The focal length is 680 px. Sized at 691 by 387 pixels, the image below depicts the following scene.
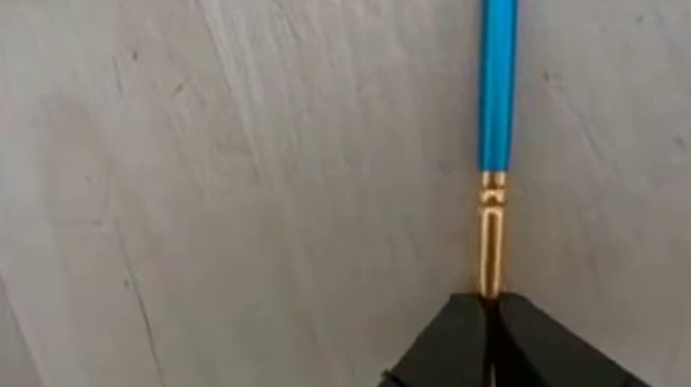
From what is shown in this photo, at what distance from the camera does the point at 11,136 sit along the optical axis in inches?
4.13

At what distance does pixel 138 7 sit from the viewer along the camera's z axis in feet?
0.328

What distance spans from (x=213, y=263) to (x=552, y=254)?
0.166 ft

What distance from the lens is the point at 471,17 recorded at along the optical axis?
0.310 ft

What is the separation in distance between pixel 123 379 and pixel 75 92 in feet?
0.144

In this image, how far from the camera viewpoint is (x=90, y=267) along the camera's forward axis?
10.6 cm

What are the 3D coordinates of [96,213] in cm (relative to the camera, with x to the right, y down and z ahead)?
(-3.7, 0.3, 10.5)

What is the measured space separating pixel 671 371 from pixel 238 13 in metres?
0.083

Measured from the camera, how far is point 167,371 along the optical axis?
106 mm

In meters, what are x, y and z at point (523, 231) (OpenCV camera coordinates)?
(0.026, 0.006, 0.097)

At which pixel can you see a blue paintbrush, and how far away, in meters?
[498,15], 0.091 meters

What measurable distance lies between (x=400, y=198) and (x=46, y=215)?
53 mm

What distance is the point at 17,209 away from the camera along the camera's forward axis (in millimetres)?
106

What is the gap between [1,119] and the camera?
0.105 meters

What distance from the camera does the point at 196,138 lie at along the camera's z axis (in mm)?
101
